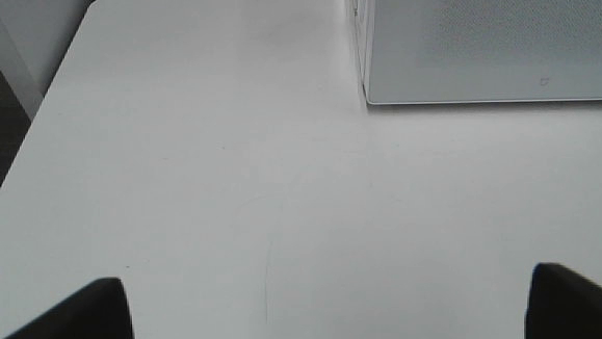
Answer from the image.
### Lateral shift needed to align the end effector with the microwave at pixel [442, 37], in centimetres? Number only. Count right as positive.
10.6

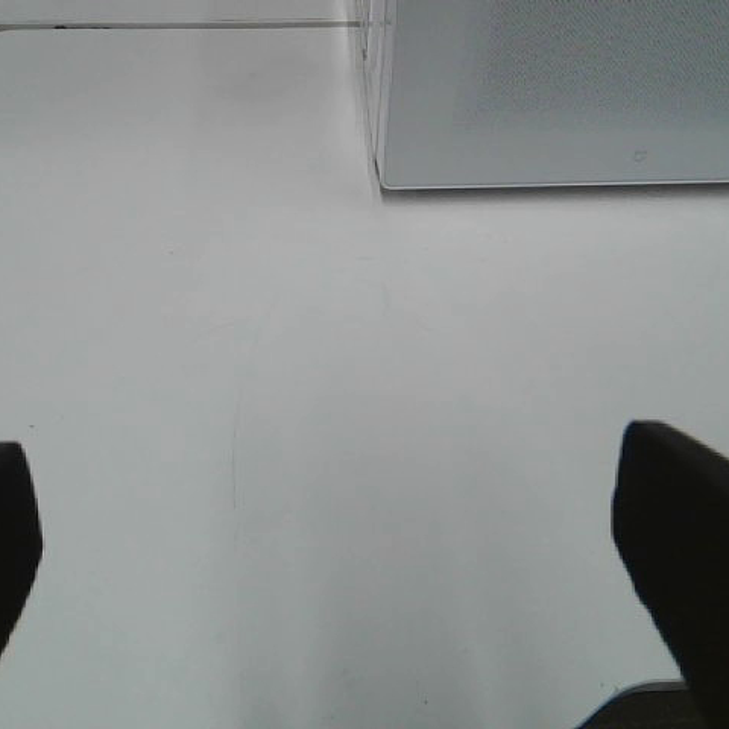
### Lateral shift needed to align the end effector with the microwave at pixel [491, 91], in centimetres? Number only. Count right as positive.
10.6

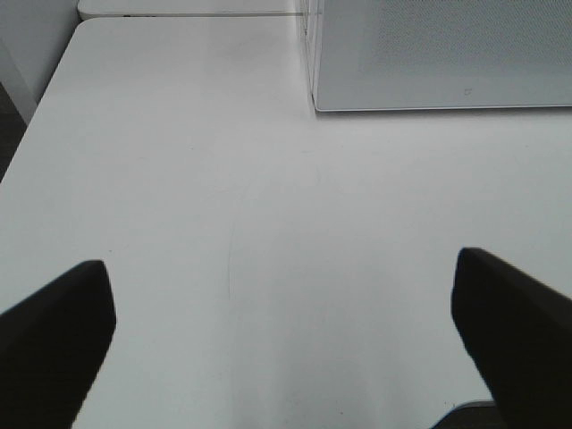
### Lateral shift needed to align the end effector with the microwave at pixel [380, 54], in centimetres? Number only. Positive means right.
10.6

